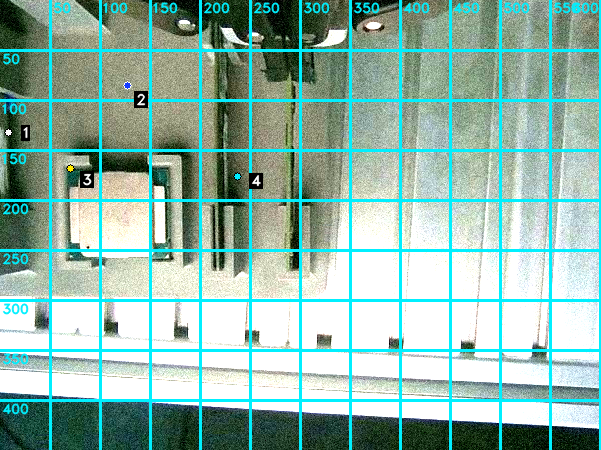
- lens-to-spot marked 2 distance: 20.8 cm
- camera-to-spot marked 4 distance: 20.8 cm
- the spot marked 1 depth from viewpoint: 21.3 cm
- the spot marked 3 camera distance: 20.1 cm
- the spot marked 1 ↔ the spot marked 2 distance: 7.0 cm
